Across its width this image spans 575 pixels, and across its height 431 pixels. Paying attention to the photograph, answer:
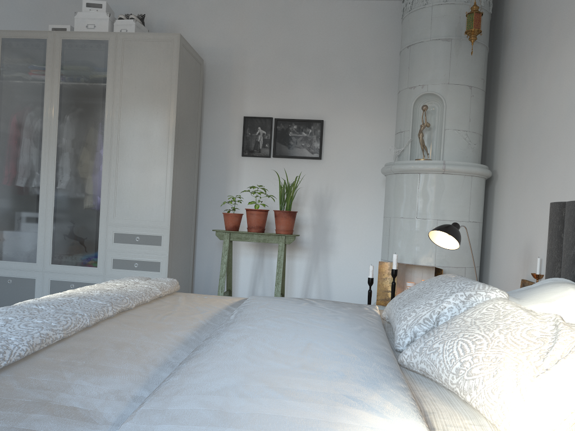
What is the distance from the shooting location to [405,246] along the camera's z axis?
3.45 m

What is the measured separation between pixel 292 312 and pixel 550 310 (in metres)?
0.73

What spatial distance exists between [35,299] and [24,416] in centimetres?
80

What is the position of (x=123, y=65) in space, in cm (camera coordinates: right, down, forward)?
(-119, -115, 362)

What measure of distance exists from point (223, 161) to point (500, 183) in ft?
7.27

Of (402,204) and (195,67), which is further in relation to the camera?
(195,67)

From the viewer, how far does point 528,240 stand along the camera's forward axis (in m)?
2.89

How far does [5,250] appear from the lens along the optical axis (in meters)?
5.91

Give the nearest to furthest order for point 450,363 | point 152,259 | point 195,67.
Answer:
point 450,363 < point 152,259 < point 195,67

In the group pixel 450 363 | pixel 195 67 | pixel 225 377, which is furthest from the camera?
pixel 195 67

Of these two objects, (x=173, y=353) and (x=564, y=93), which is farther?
(x=564, y=93)

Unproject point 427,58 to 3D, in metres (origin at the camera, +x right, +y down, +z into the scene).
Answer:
(0.97, -1.15, 3.44)

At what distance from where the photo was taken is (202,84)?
4.18 meters

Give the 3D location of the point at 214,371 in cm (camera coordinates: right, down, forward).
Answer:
(-15, 31, 105)

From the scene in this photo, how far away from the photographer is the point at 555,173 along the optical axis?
258cm

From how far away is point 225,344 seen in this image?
1.23 metres

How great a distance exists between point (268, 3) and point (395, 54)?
3.80ft

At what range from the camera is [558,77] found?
2.61 m

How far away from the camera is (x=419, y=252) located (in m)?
3.39

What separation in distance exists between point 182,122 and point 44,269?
1502 millimetres

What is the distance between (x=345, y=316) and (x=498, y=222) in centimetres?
227

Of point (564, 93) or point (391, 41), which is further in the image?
point (391, 41)

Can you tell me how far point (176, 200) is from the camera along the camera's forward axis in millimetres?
3707
